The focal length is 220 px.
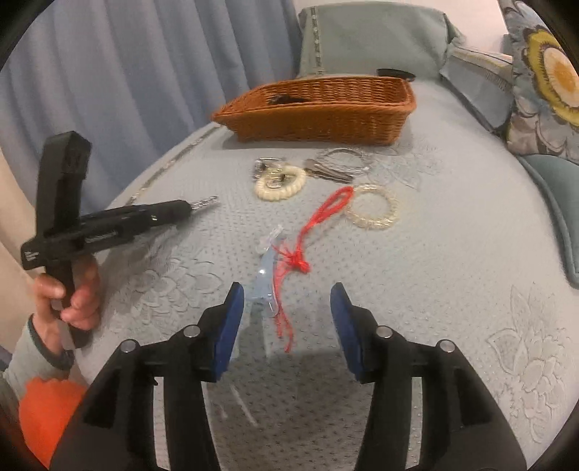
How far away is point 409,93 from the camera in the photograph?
0.212m

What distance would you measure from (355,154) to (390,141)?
54 mm

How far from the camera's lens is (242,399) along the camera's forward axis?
10.5 centimetres

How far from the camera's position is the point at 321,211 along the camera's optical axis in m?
0.189

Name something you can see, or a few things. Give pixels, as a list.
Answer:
- grey sleeve (33, 357)

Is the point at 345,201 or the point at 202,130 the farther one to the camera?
the point at 202,130

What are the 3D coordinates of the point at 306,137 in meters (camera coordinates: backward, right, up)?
(-0.284, 0.025, 0.134)

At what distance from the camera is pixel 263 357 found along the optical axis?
0.402 feet

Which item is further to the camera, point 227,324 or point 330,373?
point 330,373

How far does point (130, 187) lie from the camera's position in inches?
15.17

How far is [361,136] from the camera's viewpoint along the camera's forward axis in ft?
0.811

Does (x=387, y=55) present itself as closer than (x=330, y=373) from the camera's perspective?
No

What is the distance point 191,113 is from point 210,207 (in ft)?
1.992

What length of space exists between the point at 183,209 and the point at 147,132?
0.492 meters

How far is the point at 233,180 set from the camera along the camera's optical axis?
25.9 centimetres

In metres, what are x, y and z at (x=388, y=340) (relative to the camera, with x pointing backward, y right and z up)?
(-0.069, 0.036, -0.038)

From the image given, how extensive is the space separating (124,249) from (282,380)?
24.4 cm

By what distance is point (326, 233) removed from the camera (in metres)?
0.175
